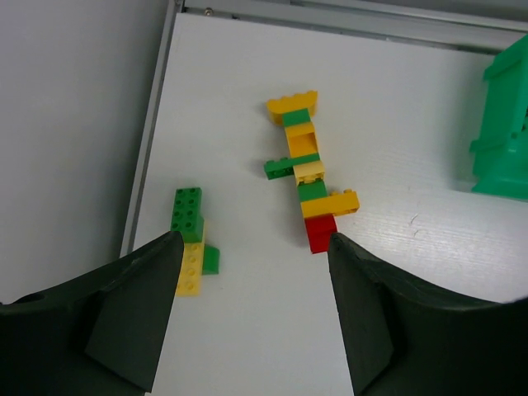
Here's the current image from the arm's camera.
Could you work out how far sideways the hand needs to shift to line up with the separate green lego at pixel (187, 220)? left 8.6cm
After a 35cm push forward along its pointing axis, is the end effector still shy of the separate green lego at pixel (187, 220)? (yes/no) no
